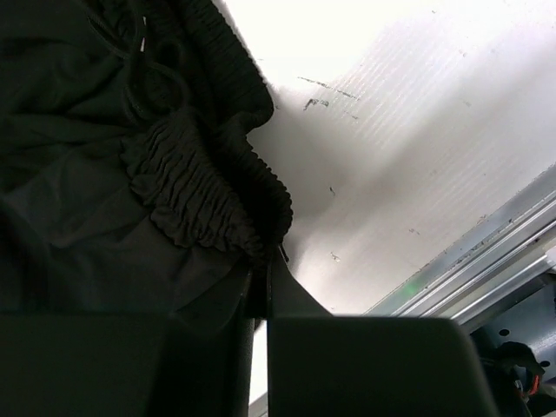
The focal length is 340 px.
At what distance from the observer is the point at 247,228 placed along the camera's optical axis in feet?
0.468

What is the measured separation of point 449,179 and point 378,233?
54 millimetres

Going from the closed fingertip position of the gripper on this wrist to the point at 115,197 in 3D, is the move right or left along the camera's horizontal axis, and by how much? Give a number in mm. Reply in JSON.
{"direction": "left", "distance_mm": 82}

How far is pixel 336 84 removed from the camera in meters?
0.190

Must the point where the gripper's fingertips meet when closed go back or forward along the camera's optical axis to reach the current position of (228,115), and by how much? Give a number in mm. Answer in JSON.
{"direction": "forward", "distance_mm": 40}

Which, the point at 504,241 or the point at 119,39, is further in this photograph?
the point at 504,241

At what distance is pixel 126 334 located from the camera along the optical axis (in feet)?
0.106

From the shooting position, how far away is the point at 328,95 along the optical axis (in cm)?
19.3

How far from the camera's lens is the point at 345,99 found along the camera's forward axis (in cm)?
19.2

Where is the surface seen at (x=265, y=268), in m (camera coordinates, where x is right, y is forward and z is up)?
(-0.004, 0.112, -0.018)

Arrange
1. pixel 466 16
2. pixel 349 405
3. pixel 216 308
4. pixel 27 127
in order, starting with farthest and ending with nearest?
pixel 27 127, pixel 466 16, pixel 216 308, pixel 349 405

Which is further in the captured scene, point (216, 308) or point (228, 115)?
point (228, 115)

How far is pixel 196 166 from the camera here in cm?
16.0

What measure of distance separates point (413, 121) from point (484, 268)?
118 millimetres

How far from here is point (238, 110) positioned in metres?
0.189

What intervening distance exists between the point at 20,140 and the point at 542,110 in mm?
295

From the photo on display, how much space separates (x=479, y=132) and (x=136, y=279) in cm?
21.0

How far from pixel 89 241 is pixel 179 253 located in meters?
0.059

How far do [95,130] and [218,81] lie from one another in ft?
0.247

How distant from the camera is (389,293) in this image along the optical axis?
0.800 ft

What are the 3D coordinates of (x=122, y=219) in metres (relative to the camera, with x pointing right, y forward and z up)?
(-0.084, 0.183, -0.003)

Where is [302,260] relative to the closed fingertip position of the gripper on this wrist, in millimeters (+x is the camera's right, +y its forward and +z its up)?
(24, 95, -17)

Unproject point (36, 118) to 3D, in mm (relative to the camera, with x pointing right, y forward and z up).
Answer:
(-143, 198, 56)

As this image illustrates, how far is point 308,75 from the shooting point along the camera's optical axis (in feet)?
0.624

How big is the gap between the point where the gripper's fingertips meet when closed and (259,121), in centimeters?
7.8

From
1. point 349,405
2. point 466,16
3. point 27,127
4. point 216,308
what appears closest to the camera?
point 349,405

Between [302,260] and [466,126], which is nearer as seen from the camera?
[466,126]
